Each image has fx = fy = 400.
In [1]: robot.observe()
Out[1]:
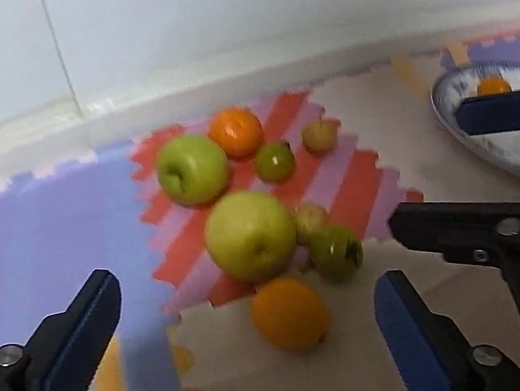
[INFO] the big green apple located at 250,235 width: 5.0 cm
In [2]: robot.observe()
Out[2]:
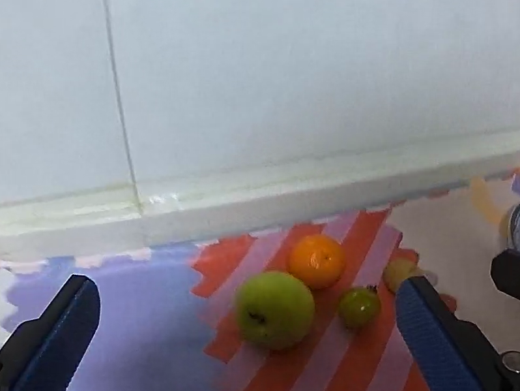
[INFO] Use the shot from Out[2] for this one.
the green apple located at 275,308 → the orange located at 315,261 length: 5.8 cm
